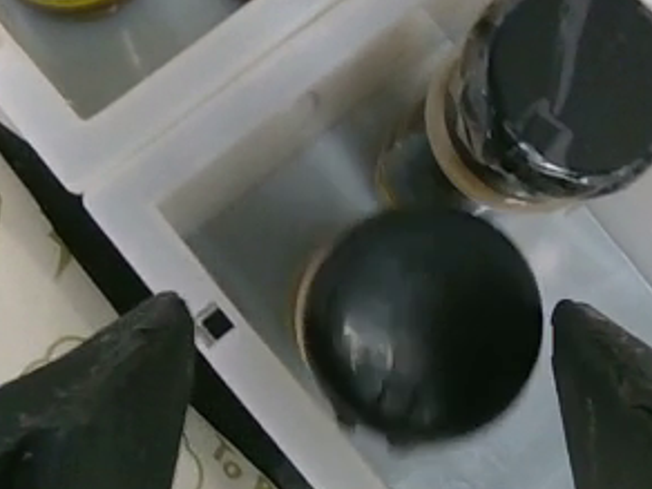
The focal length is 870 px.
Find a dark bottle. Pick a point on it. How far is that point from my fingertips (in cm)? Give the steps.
Where the fingertips would meet: at (378, 322), depth: about 14.9 cm
Dark bottle: at (552, 110), depth: about 14.9 cm
Ahead = object depth - fingertip depth = 14.9 - 14.9 = 0.0 cm
Right of the fingertips: about 3.0 cm
Down from the fingertips: about -3.6 cm
Distance = sqrt(ahead^2 + right^2 + down^2) = sqrt(0.0^2 + 3.0^2 + (-3.6)^2) = 4.7 cm
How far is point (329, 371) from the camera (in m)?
0.143
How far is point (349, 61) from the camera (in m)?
0.179
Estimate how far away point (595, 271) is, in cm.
26.0
